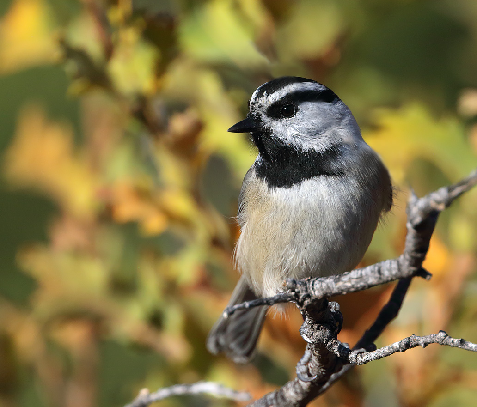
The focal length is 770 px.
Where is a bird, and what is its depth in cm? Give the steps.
Position in the image: (299, 200)
Endpoints: (249, 360), (330, 90)
Size in the image = √((330 − 249)² + (360 − 90)²) = 282 px
Real size ≈ 9.3 cm
Depth = focal length × real size ÷ size in the image = 770 × 9.3 ÷ 282 = 25.4 cm
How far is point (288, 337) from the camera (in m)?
0.264
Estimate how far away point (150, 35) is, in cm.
26.0
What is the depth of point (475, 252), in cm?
25.9
